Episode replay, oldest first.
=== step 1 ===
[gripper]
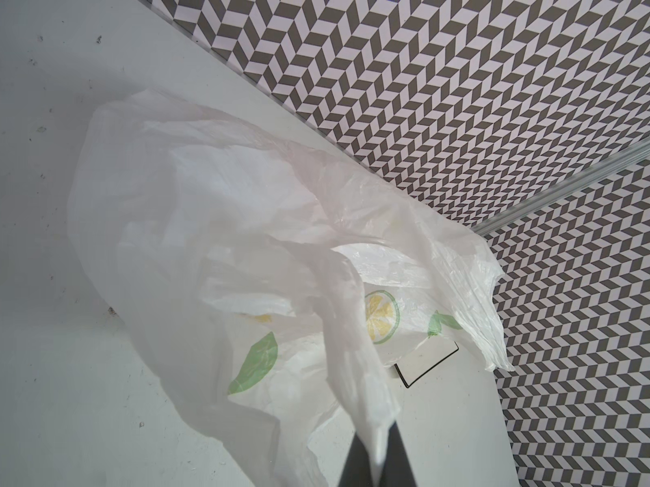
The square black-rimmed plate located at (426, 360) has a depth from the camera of 502 mm.
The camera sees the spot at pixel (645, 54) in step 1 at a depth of 435 mm.
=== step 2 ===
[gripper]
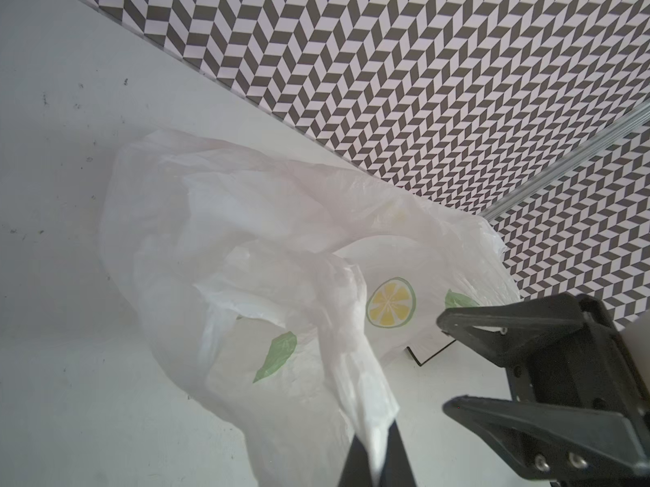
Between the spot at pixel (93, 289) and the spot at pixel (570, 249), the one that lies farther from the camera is the spot at pixel (570, 249).
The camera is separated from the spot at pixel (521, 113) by 597 mm.
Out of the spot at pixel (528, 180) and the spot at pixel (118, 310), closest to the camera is the spot at pixel (118, 310).
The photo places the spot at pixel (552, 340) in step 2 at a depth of 152 mm.
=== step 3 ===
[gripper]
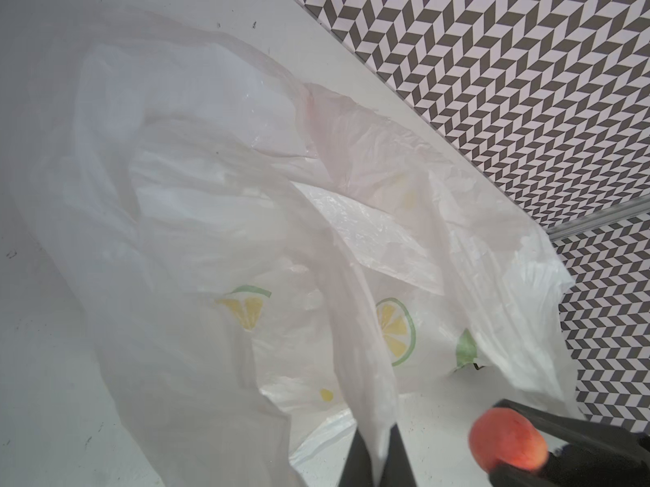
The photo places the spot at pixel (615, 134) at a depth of 490 mm.
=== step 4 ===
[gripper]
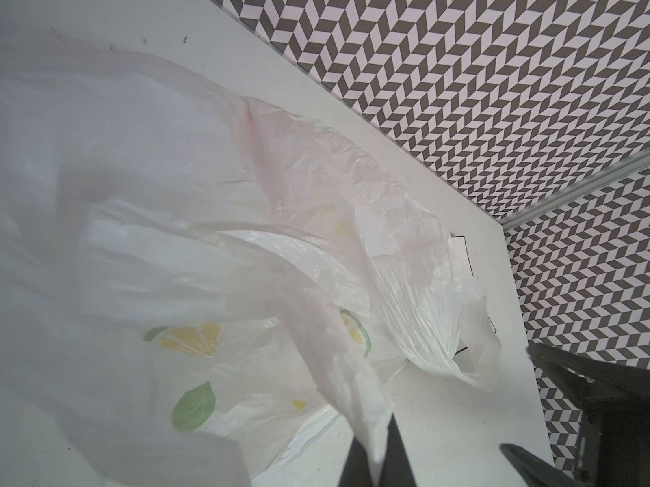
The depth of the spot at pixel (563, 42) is 439 mm.
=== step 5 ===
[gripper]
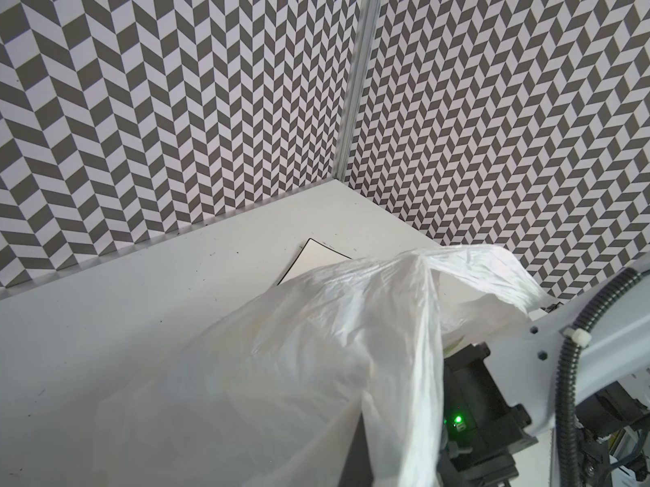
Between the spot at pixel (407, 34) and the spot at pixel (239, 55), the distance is 393 mm.
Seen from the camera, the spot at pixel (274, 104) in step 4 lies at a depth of 455 mm.
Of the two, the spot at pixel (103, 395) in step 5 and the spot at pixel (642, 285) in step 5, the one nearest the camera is the spot at pixel (642, 285) in step 5.
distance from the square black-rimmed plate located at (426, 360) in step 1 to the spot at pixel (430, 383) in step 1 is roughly 40 mm
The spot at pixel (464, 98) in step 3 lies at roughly 516 mm from the camera.
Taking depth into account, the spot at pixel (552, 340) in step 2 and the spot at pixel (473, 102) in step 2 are 574 mm apart.
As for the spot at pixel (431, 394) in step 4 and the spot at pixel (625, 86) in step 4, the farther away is the spot at pixel (625, 86) in step 4.
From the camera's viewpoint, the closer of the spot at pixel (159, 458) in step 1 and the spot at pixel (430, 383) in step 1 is the spot at pixel (159, 458) in step 1.
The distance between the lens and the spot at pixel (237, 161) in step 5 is 610 mm.
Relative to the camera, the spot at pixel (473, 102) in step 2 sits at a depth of 573 mm.
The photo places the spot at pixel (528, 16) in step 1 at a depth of 408 mm.
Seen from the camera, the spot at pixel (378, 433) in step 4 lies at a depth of 69 mm.
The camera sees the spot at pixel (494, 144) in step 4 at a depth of 612 mm.
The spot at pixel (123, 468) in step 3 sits 215 mm from the camera.
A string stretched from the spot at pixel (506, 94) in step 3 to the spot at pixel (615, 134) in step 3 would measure 250 mm.
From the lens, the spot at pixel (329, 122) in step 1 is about 565 mm away.
